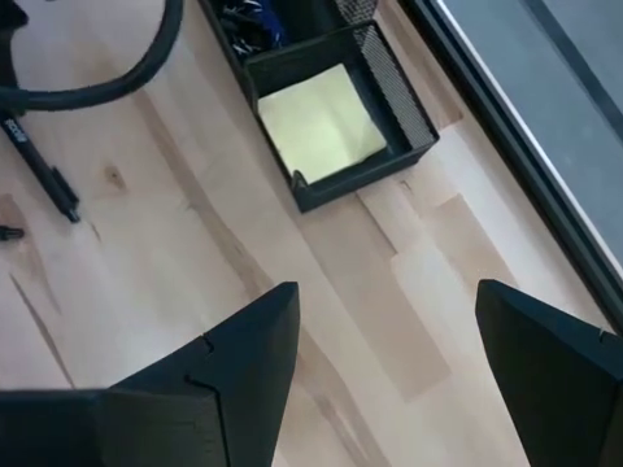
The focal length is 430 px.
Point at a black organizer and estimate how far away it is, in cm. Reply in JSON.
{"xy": [335, 36], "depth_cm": 33.0}
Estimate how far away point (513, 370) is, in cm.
8.8
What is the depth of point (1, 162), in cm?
28.2
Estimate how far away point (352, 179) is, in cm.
31.4
